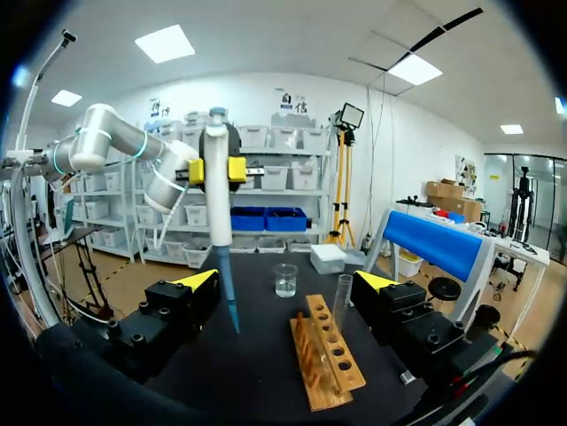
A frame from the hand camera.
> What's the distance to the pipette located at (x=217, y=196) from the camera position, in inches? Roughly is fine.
That's 7 in.
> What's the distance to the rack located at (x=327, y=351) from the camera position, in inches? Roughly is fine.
That's 9 in.
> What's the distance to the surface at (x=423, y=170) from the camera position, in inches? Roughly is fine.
That's 105 in.
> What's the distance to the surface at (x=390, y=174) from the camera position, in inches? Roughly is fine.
That's 102 in.
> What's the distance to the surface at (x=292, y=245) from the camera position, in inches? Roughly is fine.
That's 89 in.
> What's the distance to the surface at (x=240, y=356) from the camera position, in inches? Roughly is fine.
That's 11 in.
